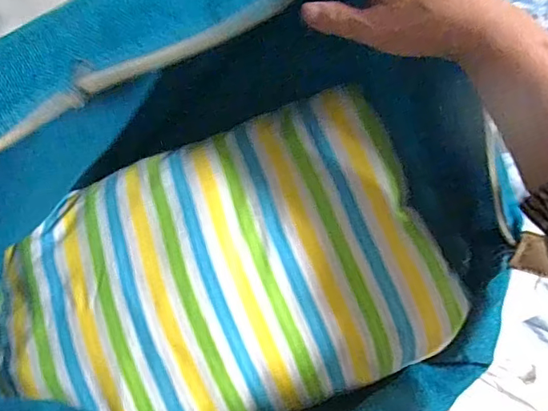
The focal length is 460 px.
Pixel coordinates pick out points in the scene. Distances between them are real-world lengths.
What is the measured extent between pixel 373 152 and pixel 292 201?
0.085 m

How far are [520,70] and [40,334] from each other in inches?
16.56

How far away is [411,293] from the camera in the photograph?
1.389 ft

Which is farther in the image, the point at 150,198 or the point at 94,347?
the point at 150,198

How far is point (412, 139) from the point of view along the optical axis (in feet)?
1.437

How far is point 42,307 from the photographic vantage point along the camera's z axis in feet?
1.305

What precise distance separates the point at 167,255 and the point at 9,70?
8.11 inches

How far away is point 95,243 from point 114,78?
6.82 inches

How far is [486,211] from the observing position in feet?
1.375

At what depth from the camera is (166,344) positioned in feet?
1.262

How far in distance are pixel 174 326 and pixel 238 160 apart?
0.537 feet

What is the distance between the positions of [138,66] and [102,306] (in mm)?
212

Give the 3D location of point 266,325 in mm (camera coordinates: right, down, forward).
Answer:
(-8, 105, 399)

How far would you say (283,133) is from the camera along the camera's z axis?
447mm

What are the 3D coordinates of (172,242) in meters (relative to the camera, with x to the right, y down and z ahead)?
(-0.092, 0.033, 0.403)

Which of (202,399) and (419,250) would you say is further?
(419,250)

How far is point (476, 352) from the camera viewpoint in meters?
0.461

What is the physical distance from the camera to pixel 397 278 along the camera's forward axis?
16.65 inches

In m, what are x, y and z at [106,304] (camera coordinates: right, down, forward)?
(-0.150, 0.088, 0.392)

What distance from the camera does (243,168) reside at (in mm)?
433
